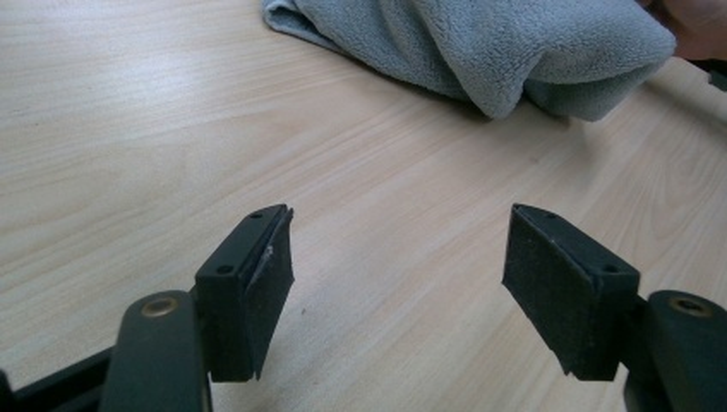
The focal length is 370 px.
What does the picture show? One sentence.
A gripper's two black jaws are open above a light wood-grain surface, with a folded grey cloth lying beyond them and part of a hand at the upper right.
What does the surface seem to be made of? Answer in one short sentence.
It seems to be made of wood or a wood-effect laminate.
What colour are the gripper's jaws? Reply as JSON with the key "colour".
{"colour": "black"}
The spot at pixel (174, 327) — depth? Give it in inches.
I'd say 2.4 in.
